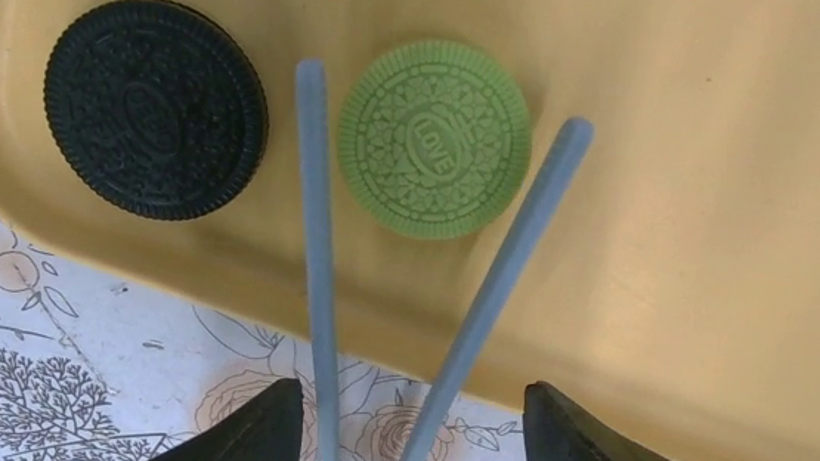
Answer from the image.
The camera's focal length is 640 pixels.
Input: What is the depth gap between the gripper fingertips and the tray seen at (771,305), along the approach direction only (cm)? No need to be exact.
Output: 3
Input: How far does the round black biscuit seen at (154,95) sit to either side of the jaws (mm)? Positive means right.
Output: -54
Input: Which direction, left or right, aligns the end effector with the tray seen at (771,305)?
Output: right
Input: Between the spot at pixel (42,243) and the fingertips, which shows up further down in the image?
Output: The fingertips
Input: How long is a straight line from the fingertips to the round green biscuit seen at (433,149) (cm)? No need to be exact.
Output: 6
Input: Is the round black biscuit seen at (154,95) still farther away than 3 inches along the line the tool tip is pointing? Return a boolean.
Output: False
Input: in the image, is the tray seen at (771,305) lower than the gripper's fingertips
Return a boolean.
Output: False
